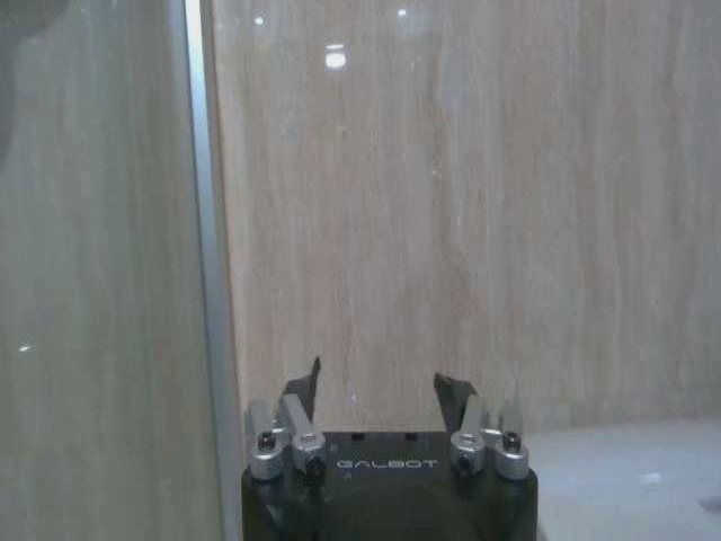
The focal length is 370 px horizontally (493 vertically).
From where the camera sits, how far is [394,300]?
38.4cm

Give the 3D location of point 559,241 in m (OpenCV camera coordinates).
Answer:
(0.217, -0.029, 0.405)

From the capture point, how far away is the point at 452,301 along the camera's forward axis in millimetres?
393

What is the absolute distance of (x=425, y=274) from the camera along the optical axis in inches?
15.41

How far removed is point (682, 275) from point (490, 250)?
0.204 m

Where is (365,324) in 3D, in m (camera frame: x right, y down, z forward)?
(0.001, 0.037, 0.378)

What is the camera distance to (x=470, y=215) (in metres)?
0.393

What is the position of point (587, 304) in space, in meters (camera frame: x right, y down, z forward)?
(0.247, 0.023, 0.402)

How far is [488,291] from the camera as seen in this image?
403 mm

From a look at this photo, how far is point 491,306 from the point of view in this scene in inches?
15.89

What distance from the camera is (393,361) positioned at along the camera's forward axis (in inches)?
15.10

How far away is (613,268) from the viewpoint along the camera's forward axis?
1.337 ft

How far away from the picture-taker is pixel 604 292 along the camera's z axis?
15.86 inches
